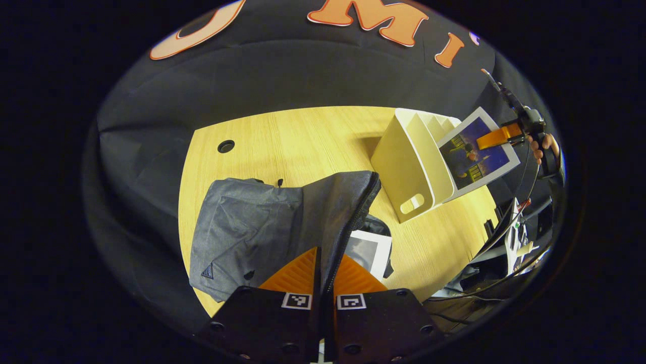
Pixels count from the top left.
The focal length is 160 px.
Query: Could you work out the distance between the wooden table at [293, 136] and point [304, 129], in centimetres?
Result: 5.2cm.
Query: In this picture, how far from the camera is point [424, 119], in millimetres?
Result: 353mm.
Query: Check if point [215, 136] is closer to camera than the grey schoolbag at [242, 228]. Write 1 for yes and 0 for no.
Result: 0
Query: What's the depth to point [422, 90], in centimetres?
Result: 52.5cm.
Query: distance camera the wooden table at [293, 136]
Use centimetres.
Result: 48.2cm.
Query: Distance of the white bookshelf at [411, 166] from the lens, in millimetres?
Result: 304mm.
